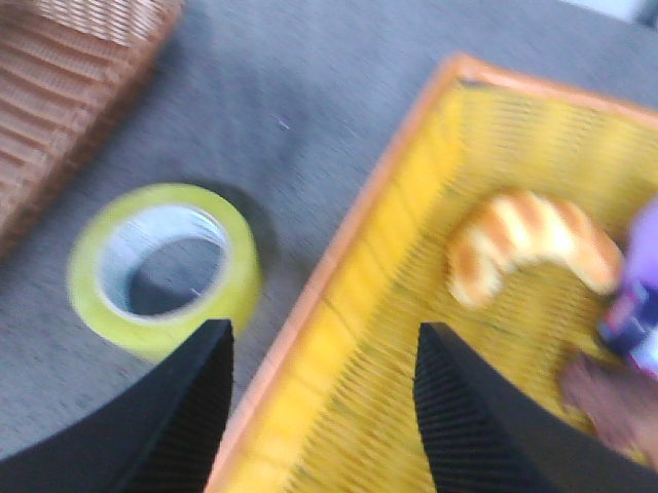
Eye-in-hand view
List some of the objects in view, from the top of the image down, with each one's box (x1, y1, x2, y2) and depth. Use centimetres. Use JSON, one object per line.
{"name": "brown woven basket", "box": [0, 0, 184, 257], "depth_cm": 40.8}
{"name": "yellow box", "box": [207, 55, 658, 493], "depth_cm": 31.3}
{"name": "yellow-green tape roll", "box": [68, 184, 260, 362], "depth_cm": 32.3}
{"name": "toy croissant", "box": [447, 190, 623, 308], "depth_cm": 32.6}
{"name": "purple bottle", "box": [598, 197, 658, 379], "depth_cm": 30.0}
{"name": "brown plush toy", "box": [561, 353, 658, 469], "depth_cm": 29.3}

